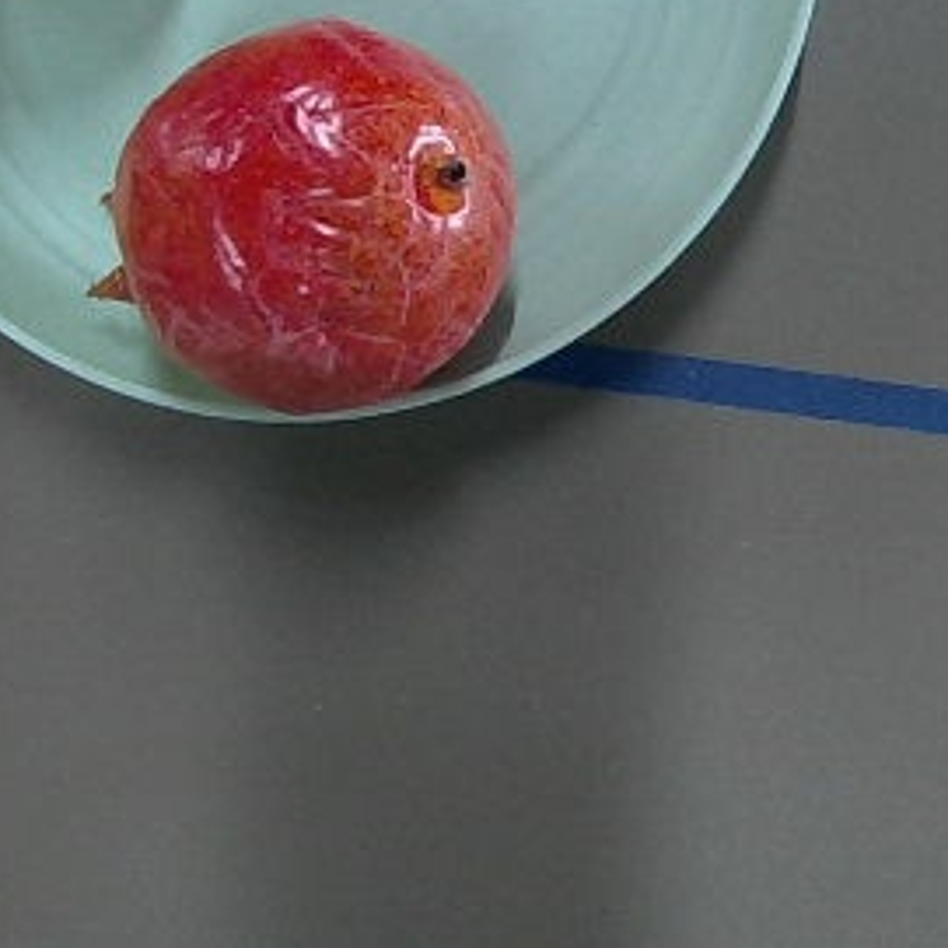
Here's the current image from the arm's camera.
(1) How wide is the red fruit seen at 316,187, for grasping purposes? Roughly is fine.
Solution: about 8 centimeters
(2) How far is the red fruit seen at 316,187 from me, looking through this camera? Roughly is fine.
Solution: about 30 centimeters
